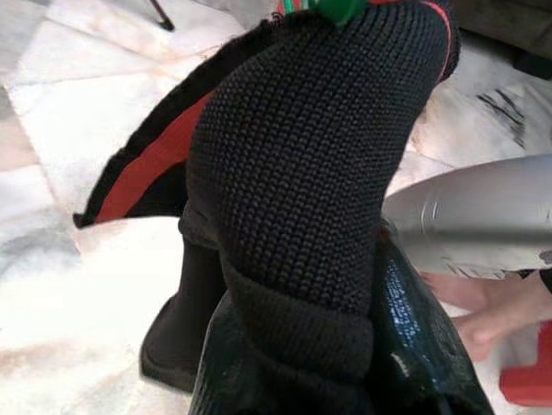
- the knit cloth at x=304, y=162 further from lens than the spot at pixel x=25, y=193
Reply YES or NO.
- NO
